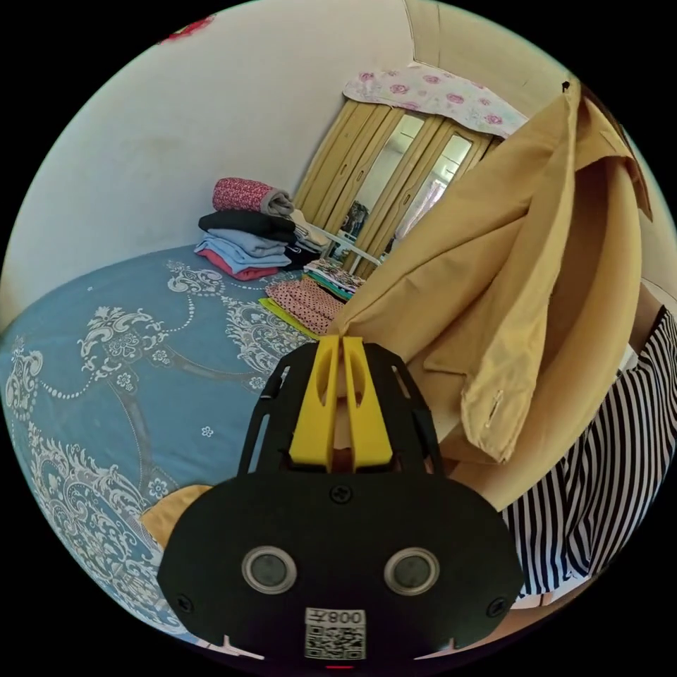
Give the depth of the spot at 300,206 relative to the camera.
1328 mm.
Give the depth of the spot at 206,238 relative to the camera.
728 mm.
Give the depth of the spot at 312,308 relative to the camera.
762 mm.
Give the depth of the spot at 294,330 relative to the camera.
682 mm.
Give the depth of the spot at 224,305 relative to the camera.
608 mm.
